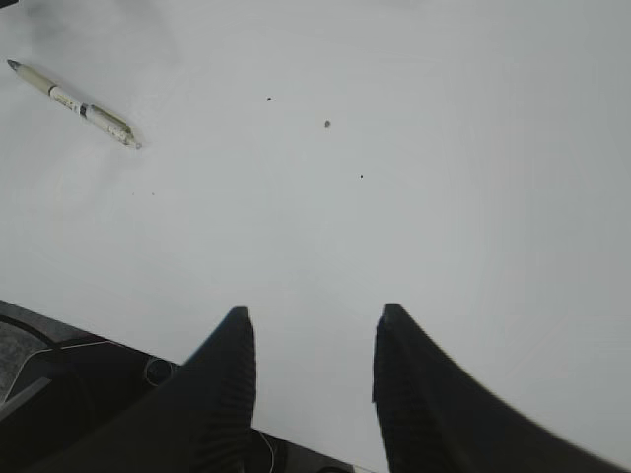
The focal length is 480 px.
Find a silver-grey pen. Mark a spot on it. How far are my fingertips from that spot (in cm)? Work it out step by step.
Where the fingertips would meet: pixel (313, 319), depth ≈ 12.1 cm
Silver-grey pen: pixel (110, 123), depth ≈ 42.3 cm
Ahead = object depth − fingertip depth = 42.3 − 12.1 = 30.2 cm
Right of the fingertips ≈ -17.9 cm
Down from the fingertips ≈ -10.7 cm
Total distance = √(ahead² + right² + down²) = √(30.2² + (-17.9)² + (-10.7)²) = 36.7 cm
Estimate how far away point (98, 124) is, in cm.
42.6
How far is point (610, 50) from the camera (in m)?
0.461
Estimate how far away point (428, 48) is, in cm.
46.0
